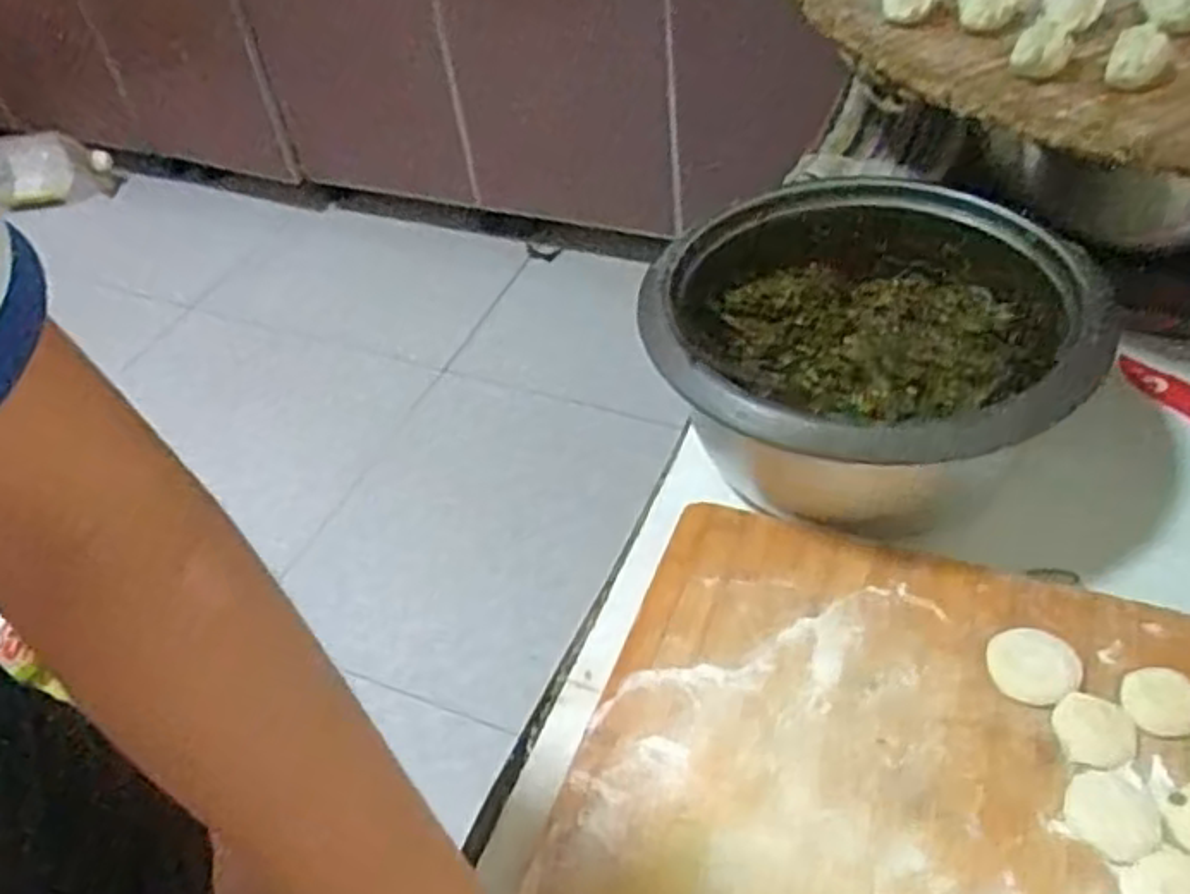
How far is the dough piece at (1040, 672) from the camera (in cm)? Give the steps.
Opposite edges: (986, 667), (1083, 667)
Physical size: about 4.7 cm
Size in the image = 1083 - 986 = 97 px
Focal length: about 990 px
Distance from the camera = focal length * physical size / size in the image = 990 * 4.7 / 97 = 48.0 cm
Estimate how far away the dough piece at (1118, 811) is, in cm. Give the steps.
Opposite edges: (1063, 818), (1161, 818)
Physical size: about 4.3 cm
Size in the image = 1161 - 1063 = 98 px
Distance from the camera = focal length * physical size / size in the image = 990 * 4.3 / 98 = 43.4 cm
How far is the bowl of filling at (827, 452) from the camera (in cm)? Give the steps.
Opposite edges: (638, 332), (1119, 332)
Physical size: about 28.9 cm
Size in the image = 1119 - 638 = 481 px
Distance from the camera = focal length * physical size / size in the image = 990 * 28.9 / 481 = 59.5 cm
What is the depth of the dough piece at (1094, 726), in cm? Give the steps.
Opposite edges: (1053, 730), (1137, 730)
Physical size: about 3.9 cm
Size in the image = 1137 - 1053 = 84 px
Distance from the camera = focal length * physical size / size in the image = 990 * 3.9 / 84 = 46.0 cm
